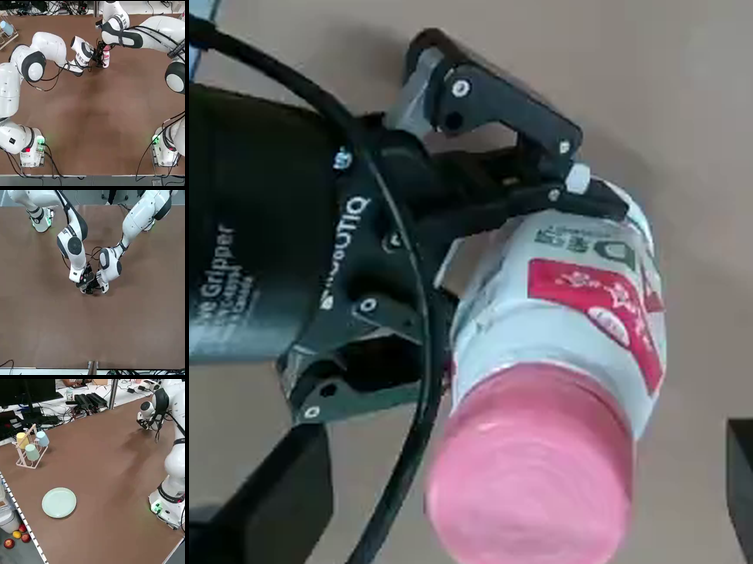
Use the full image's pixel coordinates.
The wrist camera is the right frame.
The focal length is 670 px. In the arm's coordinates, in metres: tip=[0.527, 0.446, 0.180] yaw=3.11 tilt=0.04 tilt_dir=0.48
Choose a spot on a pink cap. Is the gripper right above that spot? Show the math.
Pink cap: at (533, 483)
Where the gripper would land: (534, 425)
Error right in the image: about 0.002 m
Error up in the image: about 0.003 m
Image right, in the arm's axes = (cos(yaw), sin(yaw)) = (cos(3.11), sin(3.11)) = (-1.000, 0.032)
Image up, in the arm's axes = (-sin(yaw), cos(yaw)) = (-0.032, -1.000)
Move = error right * image right + error up * image up = 0.002 * (-1.000, 0.032) + 0.003 * (-0.032, -1.000) = (-0.002, -0.003) m
New position = tip + move = (0.527, 0.446) + (-0.002, -0.003) = (0.525, 0.443) m
Distance to move = sqrt((-0.002)^2 + (-0.003)^2) = 0.004 m
Lined up (within 0.02 m)? 0.004 < 0.02, so yes
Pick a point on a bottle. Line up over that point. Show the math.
Bottle: at (564, 300)
Where the gripper would land: (534, 425)
Error right in the image: about 0.006 m
Error up in the image: about 0.025 m
Image right, in the arm's axes = (cos(yaw), sin(yaw)) = (cos(3.11), sin(3.11)) = (-1.000, 0.032)
Image up, in the arm's axes = (-sin(yaw), cos(yaw)) = (-0.032, -1.000)
Move = error right * image right + error up * image up = 0.006 * (-1.000, 0.032) + 0.025 * (-0.032, -1.000) = (-0.007, -0.025) m
New position = tip + move = (0.527, 0.446) + (-0.007, -0.025) = (0.520, 0.421) m
Distance to move = sqrt((-0.007)^2 + (-0.025)^2) = 0.026 m
Lined up before the move (within 0.02 m)? 0.026 >= 0.02, so no
